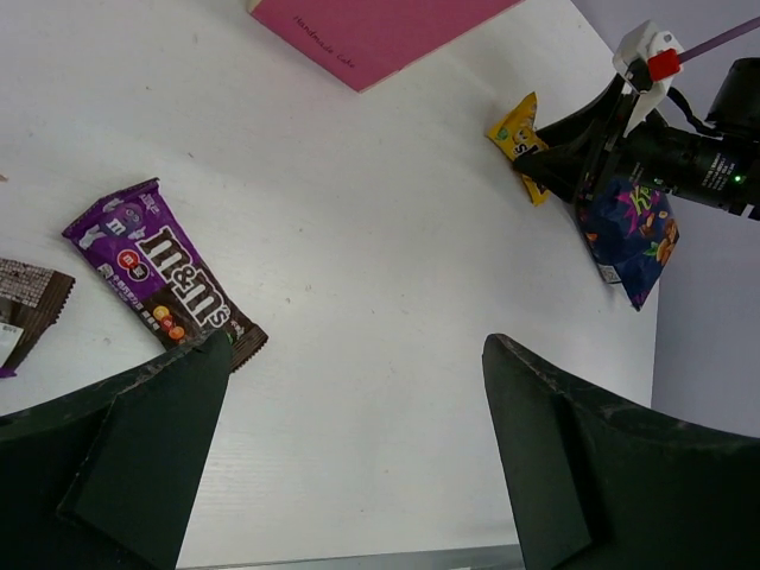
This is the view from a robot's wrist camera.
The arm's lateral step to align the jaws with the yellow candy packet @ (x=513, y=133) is 0.15 m to the right.
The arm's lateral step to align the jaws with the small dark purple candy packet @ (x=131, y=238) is 0.14 m to the left.
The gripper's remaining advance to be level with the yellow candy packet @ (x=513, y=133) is 0.36 m.
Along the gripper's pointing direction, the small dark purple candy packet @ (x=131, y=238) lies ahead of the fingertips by 0.11 m.
